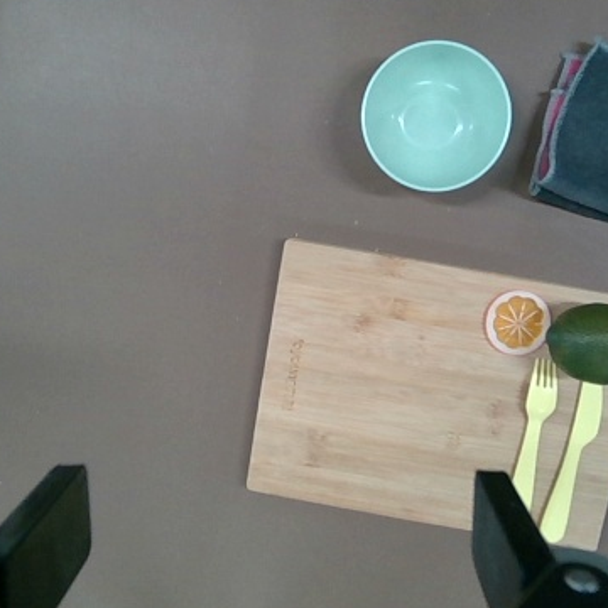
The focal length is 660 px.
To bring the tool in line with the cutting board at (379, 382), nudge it right.
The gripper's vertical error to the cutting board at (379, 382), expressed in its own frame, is 10.9 cm down.
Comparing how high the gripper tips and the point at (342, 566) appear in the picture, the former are higher.
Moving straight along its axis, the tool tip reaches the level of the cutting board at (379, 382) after 41.2 cm.
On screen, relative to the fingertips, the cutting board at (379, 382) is higher.
